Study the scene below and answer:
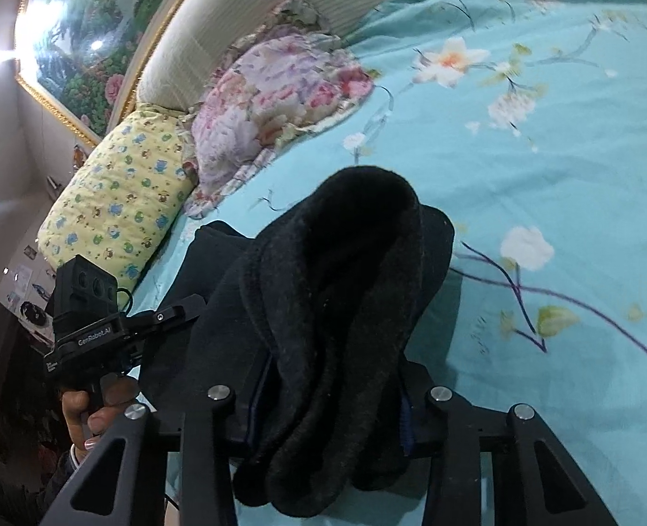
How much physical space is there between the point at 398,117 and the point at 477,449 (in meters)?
0.314

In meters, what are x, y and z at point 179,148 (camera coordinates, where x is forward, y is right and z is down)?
(0.616, -0.361, -0.286)

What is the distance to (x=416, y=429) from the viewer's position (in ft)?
0.215

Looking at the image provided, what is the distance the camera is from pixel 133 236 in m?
0.557

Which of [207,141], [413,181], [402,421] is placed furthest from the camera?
[207,141]

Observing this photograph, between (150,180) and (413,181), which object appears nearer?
(413,181)

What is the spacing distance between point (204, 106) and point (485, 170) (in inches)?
23.38

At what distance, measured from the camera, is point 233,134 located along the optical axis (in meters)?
0.479

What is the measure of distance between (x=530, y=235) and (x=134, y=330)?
0.864ft

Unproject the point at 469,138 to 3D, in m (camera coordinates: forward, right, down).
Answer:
(0.195, 0.116, -0.100)

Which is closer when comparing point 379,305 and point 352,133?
point 379,305

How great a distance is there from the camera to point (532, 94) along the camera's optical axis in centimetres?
16.1

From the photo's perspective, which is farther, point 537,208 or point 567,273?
point 537,208

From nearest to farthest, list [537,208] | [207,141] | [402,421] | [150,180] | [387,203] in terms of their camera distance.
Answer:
1. [402,421]
2. [387,203]
3. [537,208]
4. [207,141]
5. [150,180]

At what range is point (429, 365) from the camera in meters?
0.132

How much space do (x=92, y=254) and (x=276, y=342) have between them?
66.3cm

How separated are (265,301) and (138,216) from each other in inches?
25.12

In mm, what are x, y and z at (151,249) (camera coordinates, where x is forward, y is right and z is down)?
(600, -409, -33)

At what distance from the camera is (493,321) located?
0.120 m

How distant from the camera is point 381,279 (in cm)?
9.2

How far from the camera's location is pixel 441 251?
0.409ft

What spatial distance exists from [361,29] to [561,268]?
19.03 inches

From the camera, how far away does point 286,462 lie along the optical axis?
7.2 centimetres
